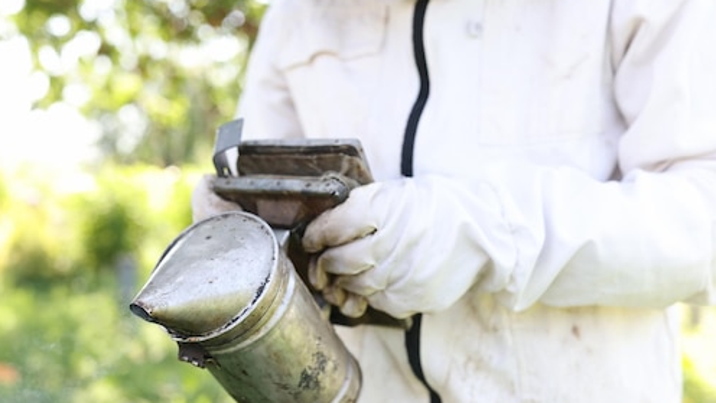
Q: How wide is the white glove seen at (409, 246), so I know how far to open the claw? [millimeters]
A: 128
